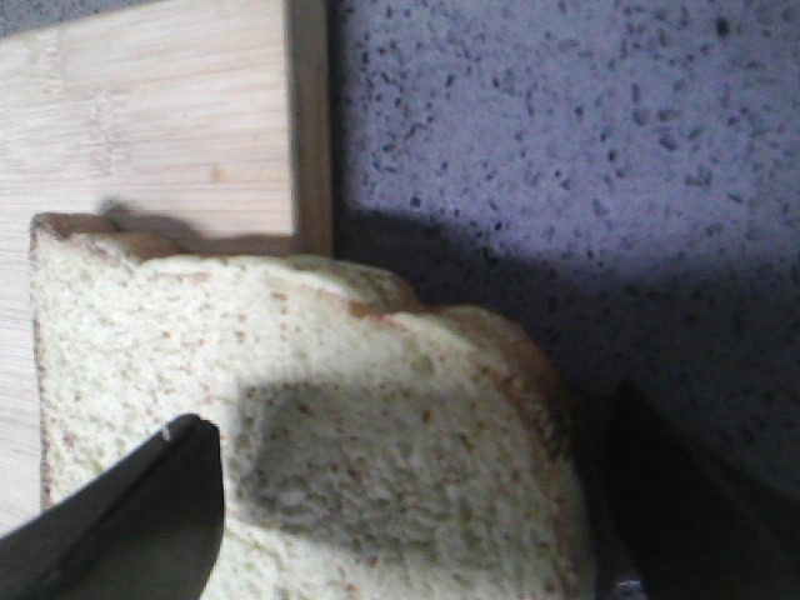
Q: Rotate the picture 90 degrees anticlockwise: which edge, top or bottom, is the wooden cutting board at pixel (173, 115) now closer to?
A: bottom
Q: To hold on to the wooden cutting board at pixel (173, 115) for as long as possible while panning, which way should the camera go, right or left?
A: left
